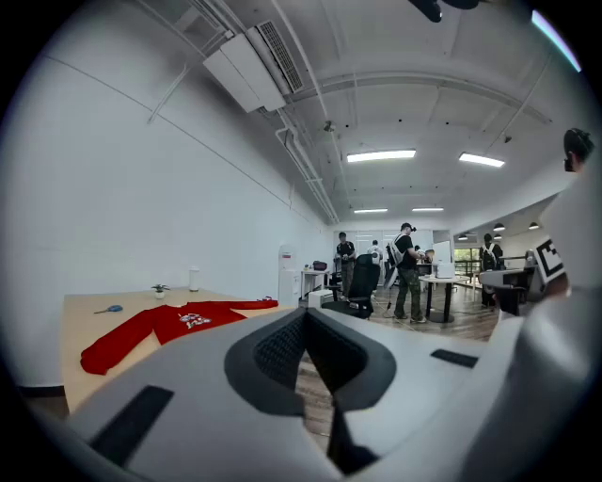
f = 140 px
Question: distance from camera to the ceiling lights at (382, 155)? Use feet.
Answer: Approx. 6.7 feet

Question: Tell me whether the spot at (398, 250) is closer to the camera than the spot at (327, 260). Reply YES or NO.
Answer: YES

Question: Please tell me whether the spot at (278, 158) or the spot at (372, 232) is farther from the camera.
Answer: The spot at (372, 232)

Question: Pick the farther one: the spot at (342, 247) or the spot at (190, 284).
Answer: The spot at (342, 247)

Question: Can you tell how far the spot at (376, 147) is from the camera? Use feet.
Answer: Approx. 9.2 feet

